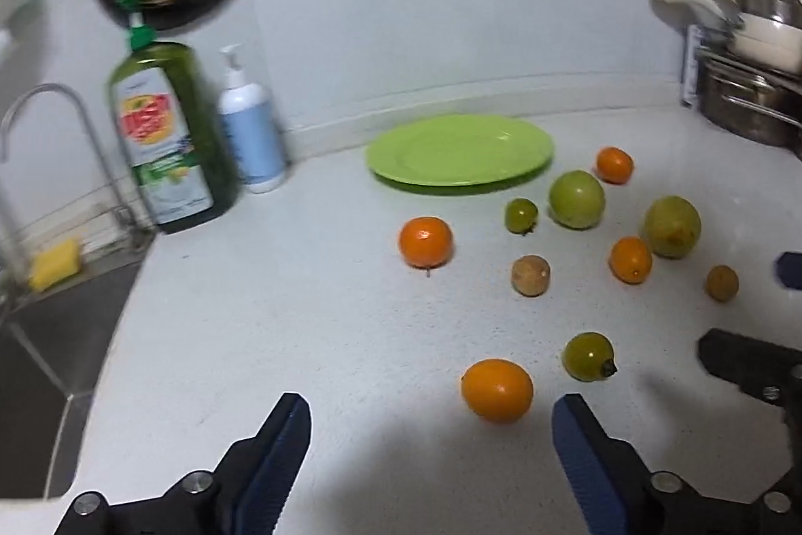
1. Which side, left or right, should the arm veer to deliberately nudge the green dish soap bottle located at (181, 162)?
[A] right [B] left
B
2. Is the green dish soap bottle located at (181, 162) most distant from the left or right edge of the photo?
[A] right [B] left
A
